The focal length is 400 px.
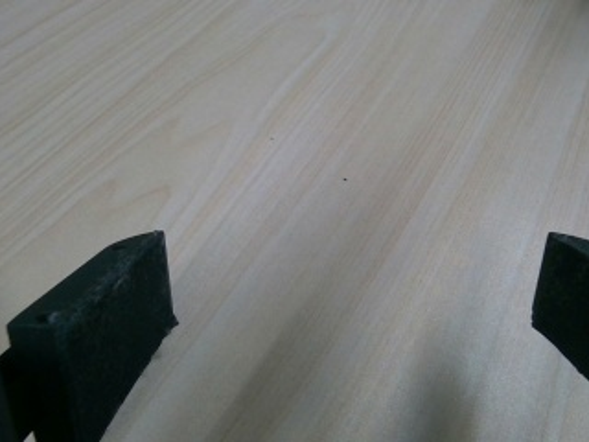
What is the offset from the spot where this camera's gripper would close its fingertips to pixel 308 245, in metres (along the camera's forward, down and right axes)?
(0.033, 0.001, -0.011)

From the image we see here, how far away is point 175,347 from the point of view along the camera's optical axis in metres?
0.130

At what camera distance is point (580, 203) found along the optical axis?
0.147 meters

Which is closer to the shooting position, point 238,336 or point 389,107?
point 238,336

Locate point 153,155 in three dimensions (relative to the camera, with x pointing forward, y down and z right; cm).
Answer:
(17.2, -2.8, -5.9)

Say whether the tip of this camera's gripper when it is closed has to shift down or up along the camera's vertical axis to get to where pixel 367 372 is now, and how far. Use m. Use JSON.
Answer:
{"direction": "down", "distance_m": 0.039}

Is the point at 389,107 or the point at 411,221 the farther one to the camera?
the point at 389,107

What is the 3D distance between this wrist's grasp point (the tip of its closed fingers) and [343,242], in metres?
0.033

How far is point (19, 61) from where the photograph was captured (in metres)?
0.209

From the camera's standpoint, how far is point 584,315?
0.077m

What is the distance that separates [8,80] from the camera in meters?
0.201

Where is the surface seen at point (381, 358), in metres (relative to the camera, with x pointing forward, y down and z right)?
(0.124, 0.043, 0.028)

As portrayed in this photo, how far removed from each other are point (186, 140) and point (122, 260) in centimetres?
10.9

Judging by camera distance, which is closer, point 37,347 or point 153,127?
point 37,347

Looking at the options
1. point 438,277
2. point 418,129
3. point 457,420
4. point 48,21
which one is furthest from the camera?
point 48,21

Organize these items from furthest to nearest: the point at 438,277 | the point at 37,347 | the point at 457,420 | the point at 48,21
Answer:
1. the point at 48,21
2. the point at 438,277
3. the point at 457,420
4. the point at 37,347

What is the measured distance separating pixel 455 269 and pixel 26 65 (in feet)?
0.735

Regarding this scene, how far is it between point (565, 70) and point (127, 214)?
0.209 m

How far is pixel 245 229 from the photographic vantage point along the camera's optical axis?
0.151 metres

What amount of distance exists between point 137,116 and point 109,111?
14 mm

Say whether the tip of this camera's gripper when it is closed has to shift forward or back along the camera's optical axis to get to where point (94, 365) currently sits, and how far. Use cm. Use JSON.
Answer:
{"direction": "back", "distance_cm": 4.8}

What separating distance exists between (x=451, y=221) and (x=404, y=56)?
3.76 inches

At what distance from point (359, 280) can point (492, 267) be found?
0.047 meters

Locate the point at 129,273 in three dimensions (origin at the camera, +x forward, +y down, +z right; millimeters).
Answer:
(75, 10, -30)

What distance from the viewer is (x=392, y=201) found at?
0.502ft

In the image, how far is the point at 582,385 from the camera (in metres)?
0.115

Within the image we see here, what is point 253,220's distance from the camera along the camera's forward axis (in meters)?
0.153
